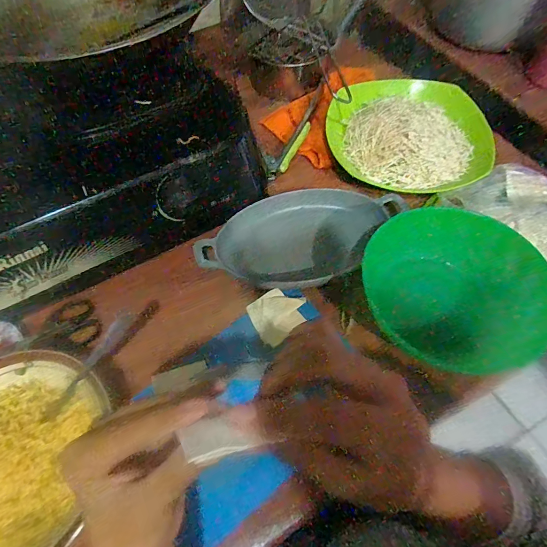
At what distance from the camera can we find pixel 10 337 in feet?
1.229

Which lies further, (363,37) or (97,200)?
(363,37)

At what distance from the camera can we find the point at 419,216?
40.2cm

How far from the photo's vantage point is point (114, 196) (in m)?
0.425

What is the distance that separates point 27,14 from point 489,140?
0.623m

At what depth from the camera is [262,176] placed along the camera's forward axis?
1.592 ft

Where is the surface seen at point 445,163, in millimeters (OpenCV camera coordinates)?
(223, -145, 483)

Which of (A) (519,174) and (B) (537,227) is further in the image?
(A) (519,174)

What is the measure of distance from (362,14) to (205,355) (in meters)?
0.868

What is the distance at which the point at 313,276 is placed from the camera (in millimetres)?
426

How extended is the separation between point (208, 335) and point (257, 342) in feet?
0.187

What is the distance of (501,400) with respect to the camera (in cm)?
57.5

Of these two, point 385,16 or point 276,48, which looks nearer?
point 276,48

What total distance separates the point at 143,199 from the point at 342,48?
755 mm

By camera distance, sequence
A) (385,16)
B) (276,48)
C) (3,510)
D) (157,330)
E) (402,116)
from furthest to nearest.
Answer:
1. (385,16)
2. (276,48)
3. (402,116)
4. (157,330)
5. (3,510)

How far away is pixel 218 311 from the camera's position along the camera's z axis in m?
0.410

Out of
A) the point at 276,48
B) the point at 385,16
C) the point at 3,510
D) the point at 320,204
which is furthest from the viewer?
the point at 385,16

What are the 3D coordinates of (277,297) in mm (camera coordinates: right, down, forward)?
(3, 26, 409)

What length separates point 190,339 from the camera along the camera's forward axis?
396mm

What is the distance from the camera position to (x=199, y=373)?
37.0cm

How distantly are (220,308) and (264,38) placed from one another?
437mm

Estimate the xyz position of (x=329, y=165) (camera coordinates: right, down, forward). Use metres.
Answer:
(0.078, -0.154, 0.516)

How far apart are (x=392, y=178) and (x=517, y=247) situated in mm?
177
